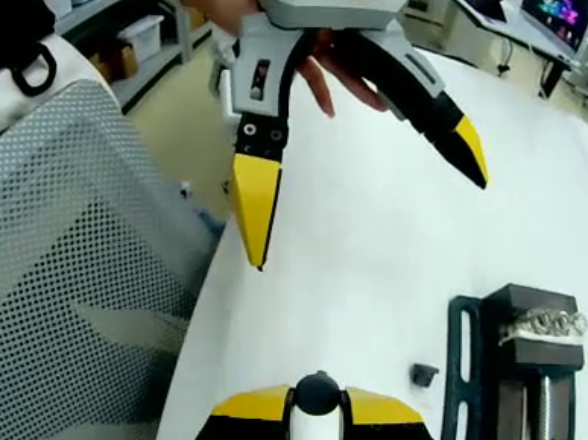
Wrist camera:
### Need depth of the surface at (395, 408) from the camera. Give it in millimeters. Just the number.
83

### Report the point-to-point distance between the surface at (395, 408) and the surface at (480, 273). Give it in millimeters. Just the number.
204

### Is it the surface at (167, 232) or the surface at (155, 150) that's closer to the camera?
surface at (167, 232)

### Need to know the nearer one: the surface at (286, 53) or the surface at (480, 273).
surface at (286, 53)

